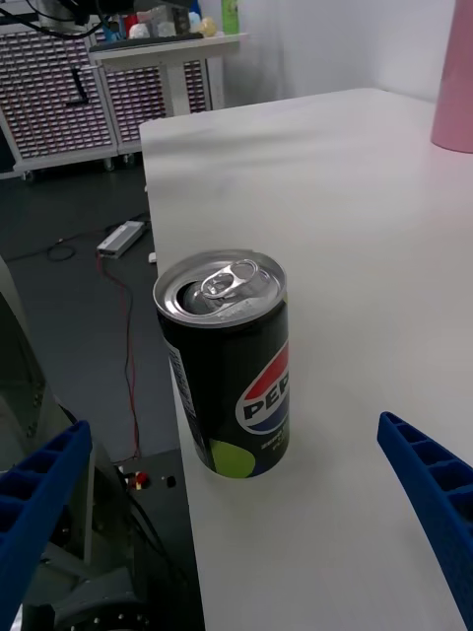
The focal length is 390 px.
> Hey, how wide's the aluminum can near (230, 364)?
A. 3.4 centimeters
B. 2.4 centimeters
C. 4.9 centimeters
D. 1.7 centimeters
C. 4.9 centimeters
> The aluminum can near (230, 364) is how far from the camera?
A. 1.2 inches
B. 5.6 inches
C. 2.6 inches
B. 5.6 inches
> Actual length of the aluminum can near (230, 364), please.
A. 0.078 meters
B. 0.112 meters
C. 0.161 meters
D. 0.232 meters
B. 0.112 meters
